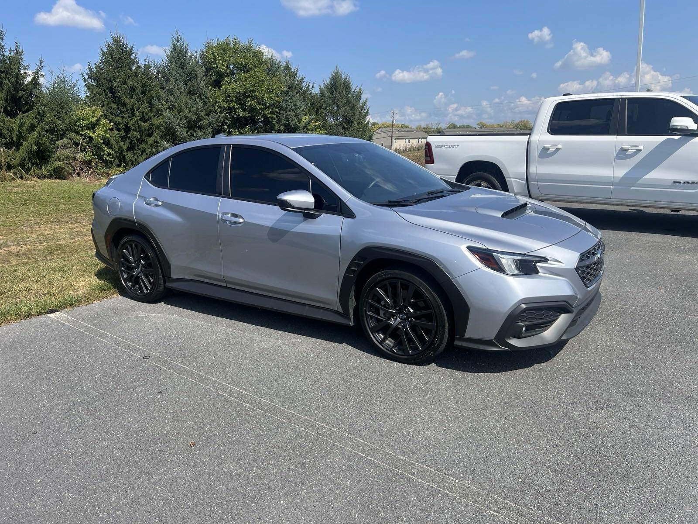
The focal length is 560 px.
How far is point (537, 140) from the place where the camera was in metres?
8.77

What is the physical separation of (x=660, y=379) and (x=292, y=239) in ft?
9.21

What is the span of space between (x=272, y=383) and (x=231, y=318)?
1506 millimetres

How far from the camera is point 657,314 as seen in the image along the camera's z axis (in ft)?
16.3

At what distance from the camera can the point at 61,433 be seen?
3.39 m

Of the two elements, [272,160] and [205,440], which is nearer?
[205,440]

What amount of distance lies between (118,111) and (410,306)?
2618cm

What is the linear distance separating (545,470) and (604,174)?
6.45 metres

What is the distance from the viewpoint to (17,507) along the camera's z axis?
2.74 meters

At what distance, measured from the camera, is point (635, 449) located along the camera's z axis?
9.79ft

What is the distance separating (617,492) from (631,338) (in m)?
2.08

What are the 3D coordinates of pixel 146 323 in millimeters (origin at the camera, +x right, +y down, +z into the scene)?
(-1892, 576, 5223)

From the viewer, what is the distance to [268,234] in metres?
4.58

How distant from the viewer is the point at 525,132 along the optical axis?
30.2 feet

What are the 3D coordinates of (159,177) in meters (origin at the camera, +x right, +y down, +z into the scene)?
(-1.88, -0.84, 5.55)

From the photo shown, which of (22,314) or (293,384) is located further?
(22,314)

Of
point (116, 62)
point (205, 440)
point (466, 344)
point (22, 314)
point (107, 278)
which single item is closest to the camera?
point (205, 440)

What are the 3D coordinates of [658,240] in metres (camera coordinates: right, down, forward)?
(4.37, -0.30, 7.88)

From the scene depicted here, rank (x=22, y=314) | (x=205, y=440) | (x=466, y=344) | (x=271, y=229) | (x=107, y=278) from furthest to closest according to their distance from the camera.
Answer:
(x=107, y=278), (x=22, y=314), (x=271, y=229), (x=466, y=344), (x=205, y=440)

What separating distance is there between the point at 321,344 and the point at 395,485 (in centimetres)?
188

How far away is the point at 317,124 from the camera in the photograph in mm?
43500

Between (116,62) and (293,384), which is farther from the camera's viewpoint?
(116,62)

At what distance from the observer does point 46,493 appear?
2838 mm
